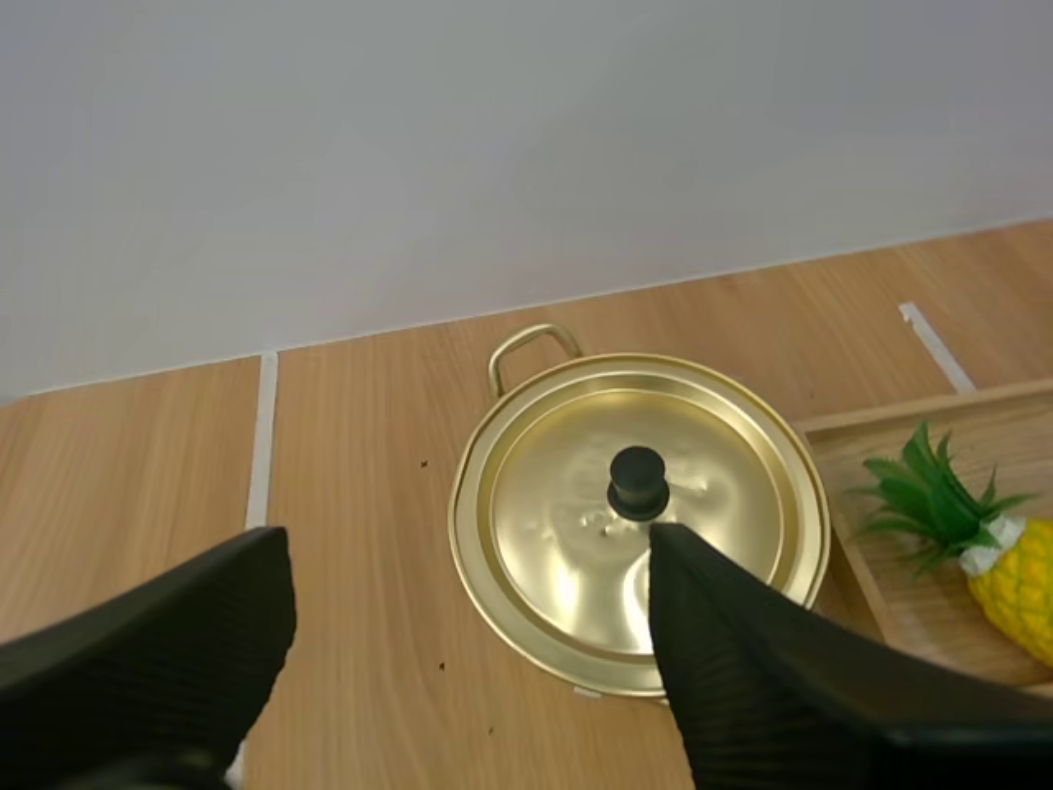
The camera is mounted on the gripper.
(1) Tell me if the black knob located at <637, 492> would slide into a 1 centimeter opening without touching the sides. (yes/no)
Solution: No.
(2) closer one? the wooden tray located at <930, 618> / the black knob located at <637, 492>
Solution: The black knob.
